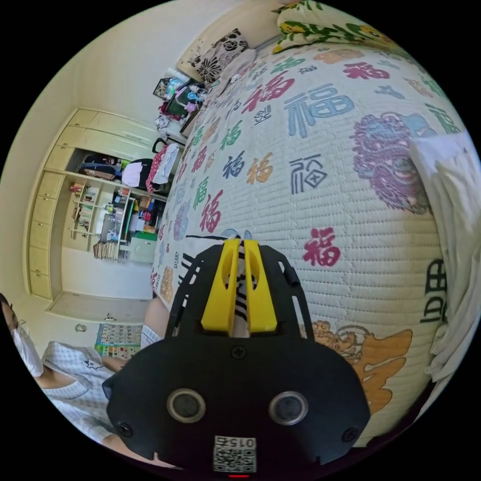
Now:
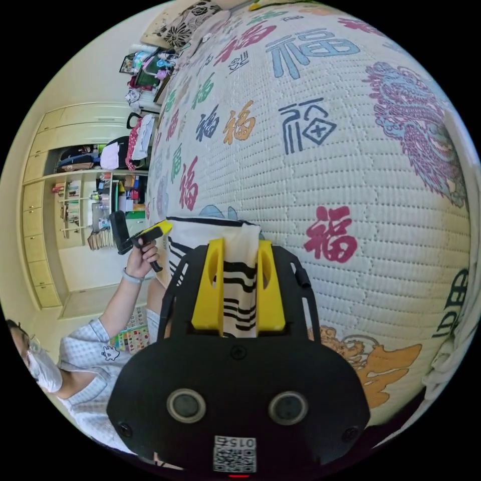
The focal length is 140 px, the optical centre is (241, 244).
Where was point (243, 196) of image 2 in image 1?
[259, 222]
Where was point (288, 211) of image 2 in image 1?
[291, 233]
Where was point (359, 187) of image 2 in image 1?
[339, 214]
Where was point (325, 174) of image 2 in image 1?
[317, 207]
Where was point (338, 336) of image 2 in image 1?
[332, 329]
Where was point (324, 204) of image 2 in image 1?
[316, 226]
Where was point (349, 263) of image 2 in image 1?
[336, 266]
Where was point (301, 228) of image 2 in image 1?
[300, 244]
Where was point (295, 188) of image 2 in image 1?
[296, 217]
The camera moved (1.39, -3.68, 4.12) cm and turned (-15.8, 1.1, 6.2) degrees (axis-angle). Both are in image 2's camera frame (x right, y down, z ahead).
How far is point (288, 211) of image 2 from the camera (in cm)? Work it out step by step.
Same point in image 1: (291, 233)
Lens distortion: small
With the camera's turn undone = (291, 233) rotated by (15.8, -1.1, -6.2) degrees = (288, 187)
Disparity in y = 187 - 211 = -24 px
Pixels from centre = 187 - 244 = -57 px
Depth = (focal length · move down - pixels from centre · move ahead) / disparity = (140 · (-3.68) - (-57) · 4.12) / (-24) = (-515.2 - (-234.84)) / (-24) = -280.36 / (-24) = 11.7 cm
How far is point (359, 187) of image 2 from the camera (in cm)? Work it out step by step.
Same point in image 1: (339, 214)
Lens distortion: too large to triangulate
Estimated depth ≈ 7.3 cm
